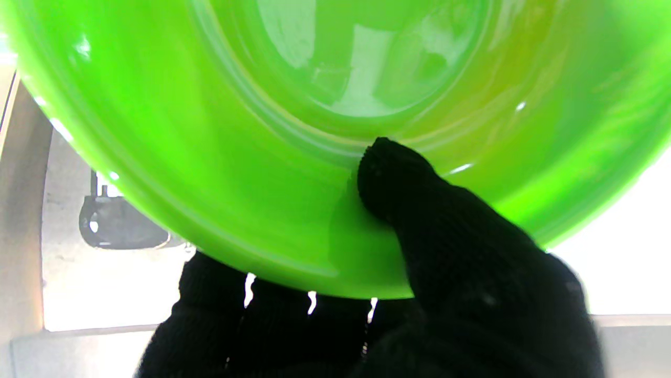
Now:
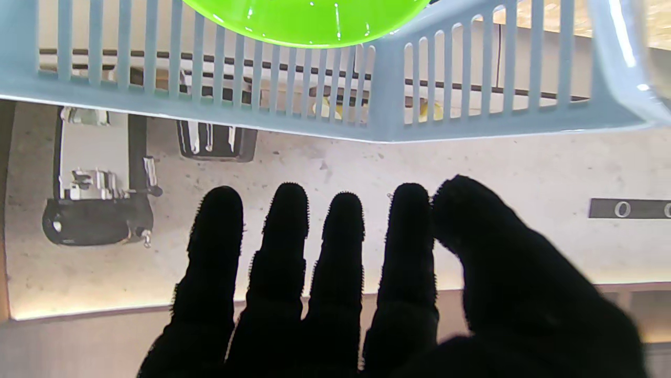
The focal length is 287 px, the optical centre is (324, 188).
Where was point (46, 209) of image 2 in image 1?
[83, 208]
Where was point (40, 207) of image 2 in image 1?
[77, 205]
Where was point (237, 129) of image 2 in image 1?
hidden
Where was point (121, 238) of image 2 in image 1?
[160, 241]
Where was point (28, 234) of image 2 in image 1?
[64, 236]
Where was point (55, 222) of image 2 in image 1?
[92, 222]
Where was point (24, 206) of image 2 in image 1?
[62, 204]
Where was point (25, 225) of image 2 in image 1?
[62, 225]
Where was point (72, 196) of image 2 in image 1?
[109, 193]
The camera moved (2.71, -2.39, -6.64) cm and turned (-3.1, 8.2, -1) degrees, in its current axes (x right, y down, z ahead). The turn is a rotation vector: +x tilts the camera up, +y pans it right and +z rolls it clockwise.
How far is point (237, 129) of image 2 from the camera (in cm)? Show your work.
Match in image 1: hidden, so can't triangulate
Estimated depth ≈ 37.6 cm
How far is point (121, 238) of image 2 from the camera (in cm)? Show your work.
Match in image 1: (160, 241)
Lens distortion: small
Corrected for the turn = (160, 241) rotated by (3.1, -8.2, 1) degrees = (101, 226)
Disparity in x = 101 − 121 = -20 px
Pixels from centre = 101 − 324 = -223 px
Depth = (focal length × move right − pixels from centre × move ahead) ÷ disparity = (287 × 2.71 − (-223) × (-6.64)) ÷ (-20) = (777.77 − 1480.72) ÷ (-20) = -702.95 ÷ (-20) = 35.1 cm
